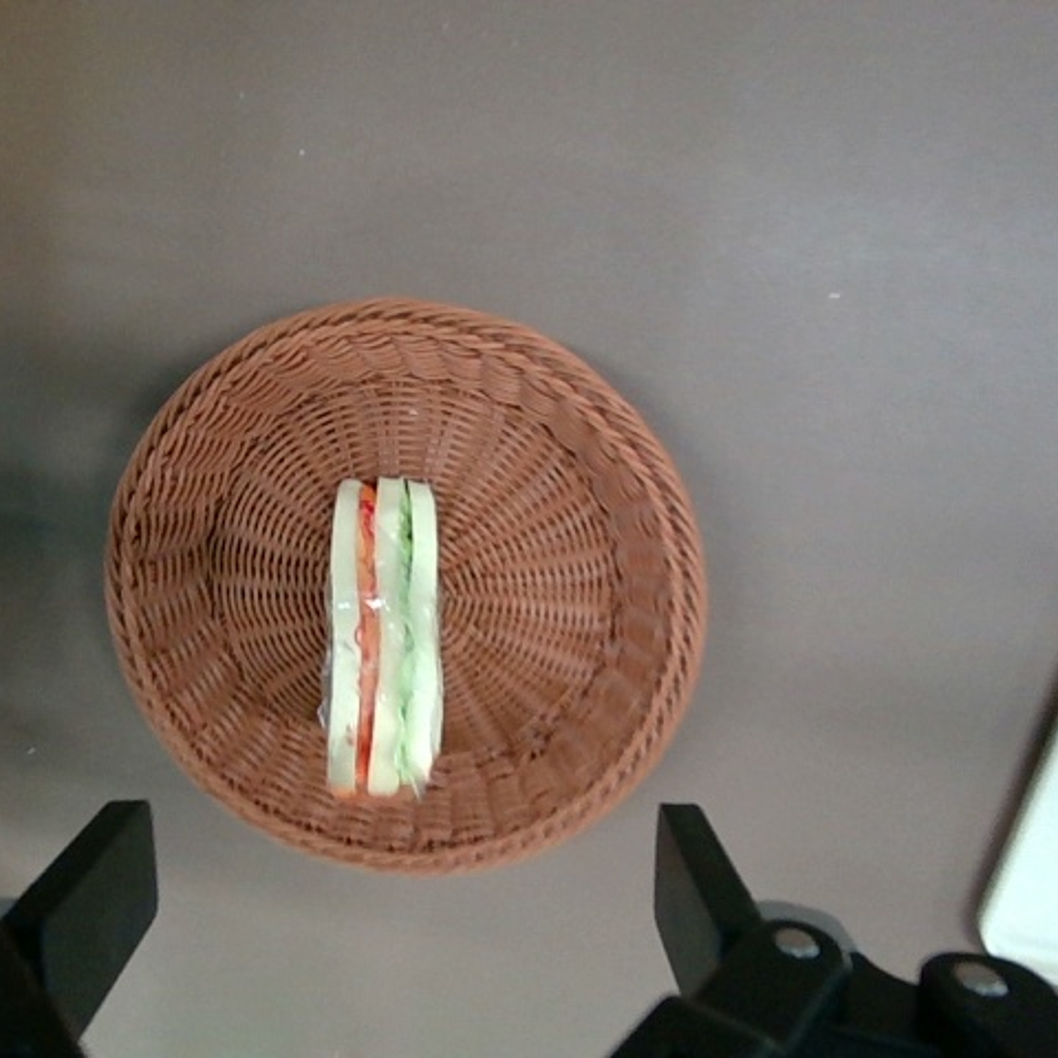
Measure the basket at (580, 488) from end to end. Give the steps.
Physical span ≈ 29.1 cm
Edges: (106, 586), (704, 586)
Span in the image = 704 - 106 = 598 px
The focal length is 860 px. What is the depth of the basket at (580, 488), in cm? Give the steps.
Distance = focal length × physical span / span in the image = 860 × 29.1 / 598 = 41.8 cm
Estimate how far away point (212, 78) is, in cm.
40.4
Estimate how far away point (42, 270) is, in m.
0.43
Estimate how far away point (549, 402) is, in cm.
40.2
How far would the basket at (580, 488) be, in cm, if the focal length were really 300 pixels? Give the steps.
Distance = focal length × physical span / span in the image = 300 × 29.1 / 598 = 14.6 cm
